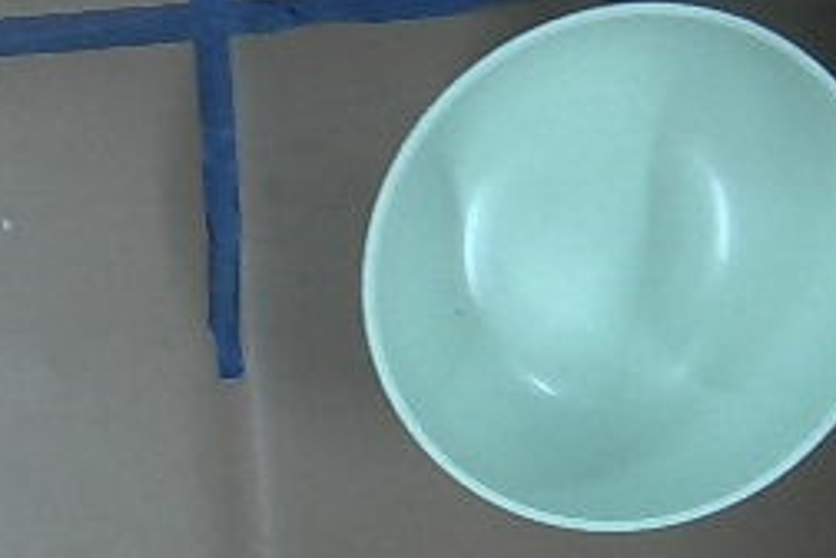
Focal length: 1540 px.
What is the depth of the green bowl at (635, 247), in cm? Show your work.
True span ≈ 13.4 cm
Edge pixels: (630, 4), (630, 529)
Span in pixels = 529 - 4 = 525 px
Distance = focal length × true span / span in pixels = 1540 × 13.4 / 525 = 39.3 cm
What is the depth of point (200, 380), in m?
0.45
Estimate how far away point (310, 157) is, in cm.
42.8
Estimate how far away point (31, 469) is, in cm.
45.1
